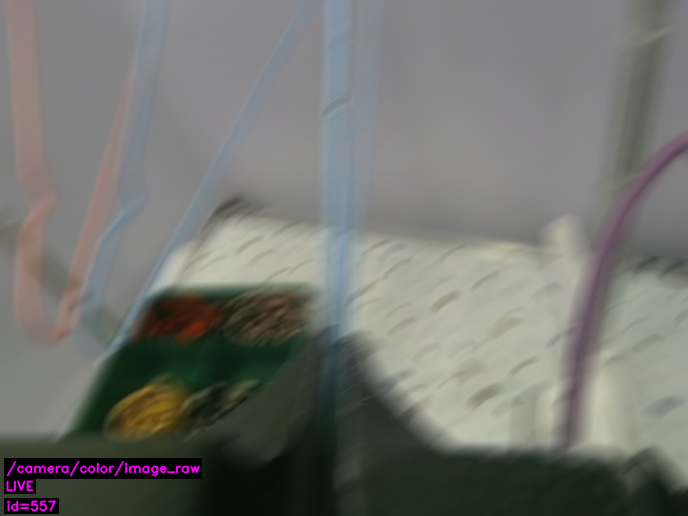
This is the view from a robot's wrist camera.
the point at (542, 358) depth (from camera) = 530 millimetres
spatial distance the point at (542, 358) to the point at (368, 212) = 351 millimetres
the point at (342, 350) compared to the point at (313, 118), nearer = the point at (342, 350)
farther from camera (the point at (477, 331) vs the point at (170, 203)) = the point at (170, 203)
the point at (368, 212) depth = 765 millimetres
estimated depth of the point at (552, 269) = 608 millimetres
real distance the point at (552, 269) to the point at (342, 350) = 553 millimetres
